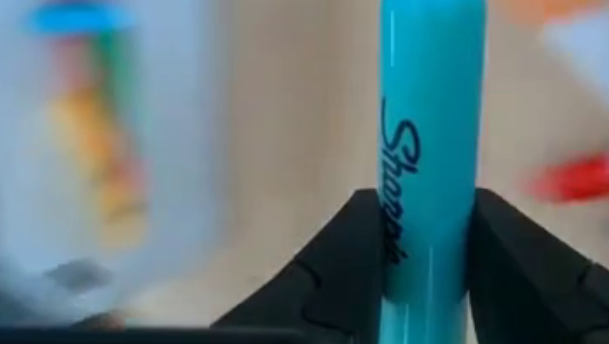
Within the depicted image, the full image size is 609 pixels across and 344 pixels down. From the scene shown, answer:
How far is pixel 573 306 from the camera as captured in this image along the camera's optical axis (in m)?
0.062

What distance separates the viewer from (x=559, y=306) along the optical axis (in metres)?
0.062

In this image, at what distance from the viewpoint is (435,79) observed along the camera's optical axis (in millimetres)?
79

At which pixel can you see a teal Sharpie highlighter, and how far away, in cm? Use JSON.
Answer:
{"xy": [430, 63], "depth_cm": 7.8}

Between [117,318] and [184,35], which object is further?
[117,318]

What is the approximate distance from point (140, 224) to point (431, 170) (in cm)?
25.4

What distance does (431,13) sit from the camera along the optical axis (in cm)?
7.6

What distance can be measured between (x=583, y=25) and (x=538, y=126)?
1.60 inches

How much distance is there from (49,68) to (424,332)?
1.183 ft

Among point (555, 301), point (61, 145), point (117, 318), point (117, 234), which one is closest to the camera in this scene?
point (555, 301)

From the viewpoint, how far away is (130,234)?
34.2 centimetres

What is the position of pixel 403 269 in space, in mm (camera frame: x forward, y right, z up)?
(89, 16, -15)

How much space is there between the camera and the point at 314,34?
268 millimetres

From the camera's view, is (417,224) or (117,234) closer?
(417,224)

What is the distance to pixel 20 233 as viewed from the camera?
38.3 centimetres

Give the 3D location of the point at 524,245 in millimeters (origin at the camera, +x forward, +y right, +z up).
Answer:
(78, 31, -10)

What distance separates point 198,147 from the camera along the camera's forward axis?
32.8 cm

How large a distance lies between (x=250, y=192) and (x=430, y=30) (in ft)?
0.815
